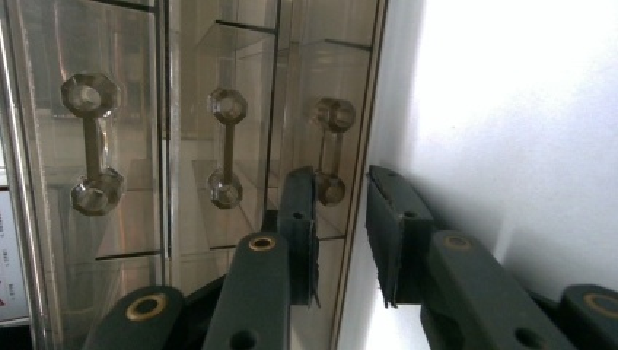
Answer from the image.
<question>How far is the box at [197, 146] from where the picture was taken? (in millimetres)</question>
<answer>Maybe 95 millimetres.</answer>
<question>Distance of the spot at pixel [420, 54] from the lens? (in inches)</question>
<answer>The camera is 3.7 inches from the spot at pixel [420, 54].</answer>
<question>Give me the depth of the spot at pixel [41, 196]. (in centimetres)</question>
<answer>Around 8.2 centimetres.</answer>
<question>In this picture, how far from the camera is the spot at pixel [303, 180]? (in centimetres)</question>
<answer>Close to 8.9 centimetres.</answer>
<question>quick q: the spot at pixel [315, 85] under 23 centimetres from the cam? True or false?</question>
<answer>True</answer>
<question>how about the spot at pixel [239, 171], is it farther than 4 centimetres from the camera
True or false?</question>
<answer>True</answer>
